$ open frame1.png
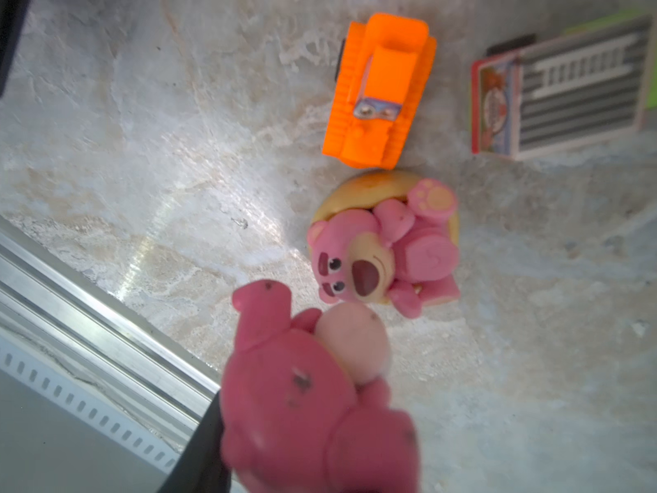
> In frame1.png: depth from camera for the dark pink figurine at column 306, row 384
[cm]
6.2 centimetres
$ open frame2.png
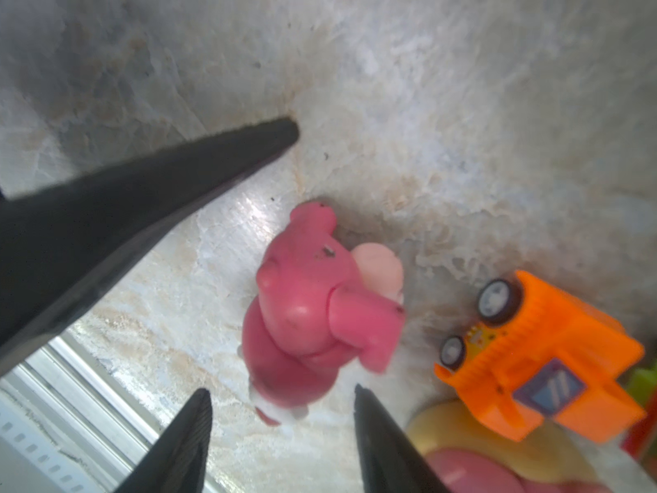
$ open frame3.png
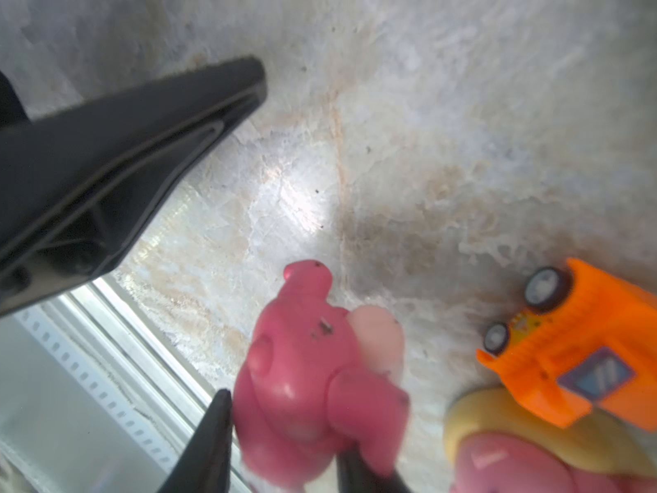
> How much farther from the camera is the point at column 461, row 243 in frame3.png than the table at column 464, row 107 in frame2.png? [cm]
2.1 centimetres
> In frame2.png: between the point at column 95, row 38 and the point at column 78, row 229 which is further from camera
the point at column 95, row 38
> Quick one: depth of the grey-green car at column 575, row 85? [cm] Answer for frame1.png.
8.0 centimetres
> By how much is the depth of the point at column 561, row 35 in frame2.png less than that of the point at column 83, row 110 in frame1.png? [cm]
3.8 centimetres
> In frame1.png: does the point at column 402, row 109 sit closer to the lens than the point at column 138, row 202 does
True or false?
true
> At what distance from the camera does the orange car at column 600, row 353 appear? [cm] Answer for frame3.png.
8.2 centimetres
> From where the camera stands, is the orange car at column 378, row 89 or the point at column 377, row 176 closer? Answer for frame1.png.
the orange car at column 378, row 89
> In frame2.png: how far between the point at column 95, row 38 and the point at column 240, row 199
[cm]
6.5 centimetres
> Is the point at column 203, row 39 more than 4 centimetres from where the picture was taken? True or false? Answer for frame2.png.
true
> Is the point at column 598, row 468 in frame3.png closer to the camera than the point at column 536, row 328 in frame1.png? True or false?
true
